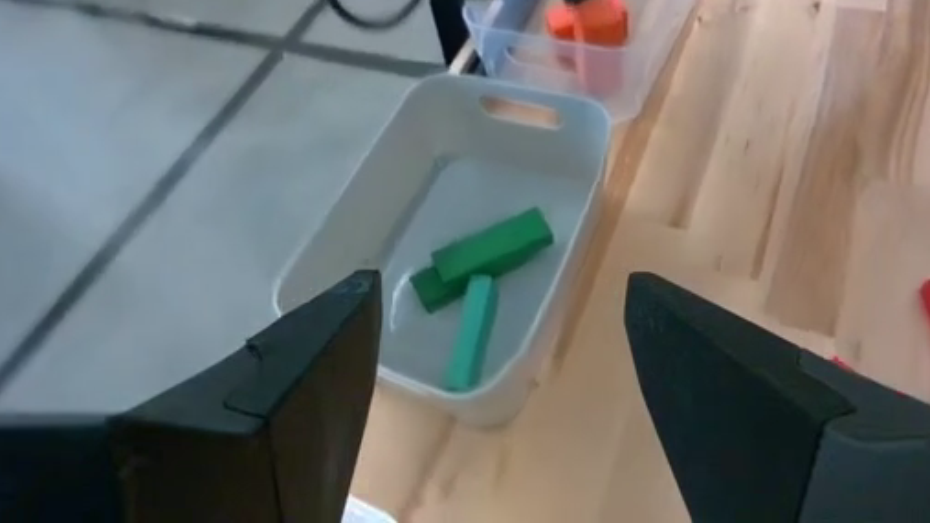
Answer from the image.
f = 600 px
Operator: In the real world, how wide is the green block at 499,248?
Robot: 1.2 inches
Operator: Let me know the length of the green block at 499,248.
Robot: 2.9 inches
